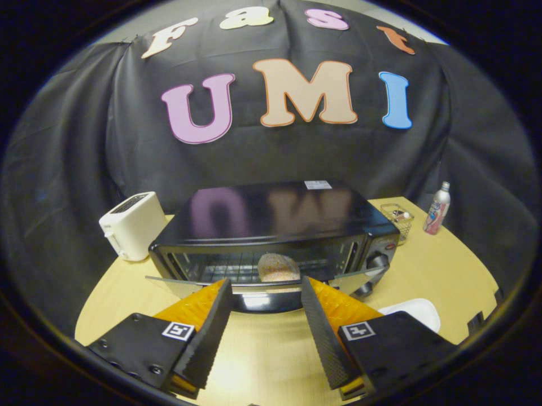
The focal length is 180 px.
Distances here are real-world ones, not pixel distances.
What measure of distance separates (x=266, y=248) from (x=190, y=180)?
24.36 inches

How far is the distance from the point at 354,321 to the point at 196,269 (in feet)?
0.816

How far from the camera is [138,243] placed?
1.222 ft

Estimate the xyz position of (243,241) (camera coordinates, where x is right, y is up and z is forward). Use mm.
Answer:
(-29, -46, 190)

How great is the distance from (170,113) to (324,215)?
706mm

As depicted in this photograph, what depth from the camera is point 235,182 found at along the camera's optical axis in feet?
2.273

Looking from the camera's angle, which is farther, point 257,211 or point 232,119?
point 232,119

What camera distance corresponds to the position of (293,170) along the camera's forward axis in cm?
66.3

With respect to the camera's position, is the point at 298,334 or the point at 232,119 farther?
the point at 232,119

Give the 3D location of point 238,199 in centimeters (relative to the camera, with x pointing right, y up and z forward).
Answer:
(-5.3, 0.6, 29.6)

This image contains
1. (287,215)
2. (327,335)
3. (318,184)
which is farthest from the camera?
(318,184)

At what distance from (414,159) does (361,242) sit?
749 millimetres

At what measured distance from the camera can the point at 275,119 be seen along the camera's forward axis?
56.8 cm

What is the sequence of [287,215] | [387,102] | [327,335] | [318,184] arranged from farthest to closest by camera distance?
[387,102] → [318,184] → [287,215] → [327,335]

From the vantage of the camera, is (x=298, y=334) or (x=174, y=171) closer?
(x=298, y=334)

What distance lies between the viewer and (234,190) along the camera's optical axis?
33.9 cm

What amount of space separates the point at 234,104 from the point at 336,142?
0.393 m

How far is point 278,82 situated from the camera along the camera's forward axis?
1.626 ft

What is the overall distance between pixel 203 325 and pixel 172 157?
736 mm

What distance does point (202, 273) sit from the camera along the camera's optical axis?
27.6cm

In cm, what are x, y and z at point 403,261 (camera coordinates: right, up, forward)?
(31.9, -15.9, 33.9)

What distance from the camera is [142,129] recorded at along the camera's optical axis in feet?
1.908

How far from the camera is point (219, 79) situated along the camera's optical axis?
0.497 metres
